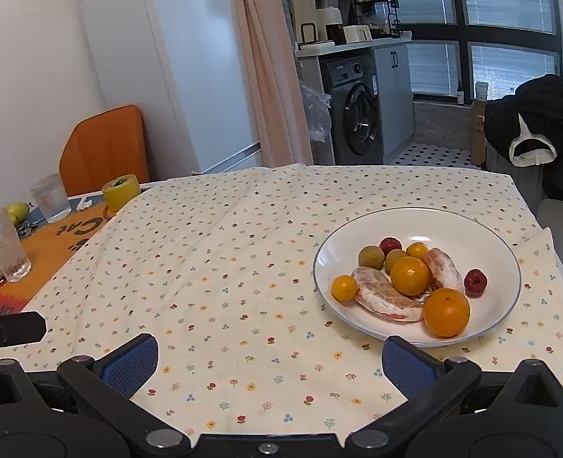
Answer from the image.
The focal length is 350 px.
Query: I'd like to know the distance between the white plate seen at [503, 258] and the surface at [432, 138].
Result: approximately 266.8 centimeters
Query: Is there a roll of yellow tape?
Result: Yes, a roll of yellow tape is on the left side.
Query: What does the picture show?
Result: A gripper faces a table with a flowered cloth and a white dish of fruit, with an orange chair, a curtain and a washing machine in the background.
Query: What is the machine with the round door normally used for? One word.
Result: Washing
